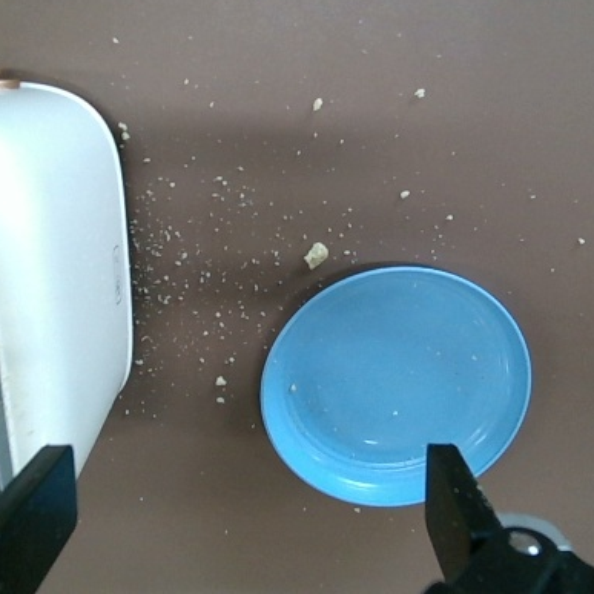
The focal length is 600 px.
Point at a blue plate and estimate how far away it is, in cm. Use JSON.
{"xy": [402, 359], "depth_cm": 44.6}
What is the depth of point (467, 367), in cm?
44.8
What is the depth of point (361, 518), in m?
0.493
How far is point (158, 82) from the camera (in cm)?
38.7
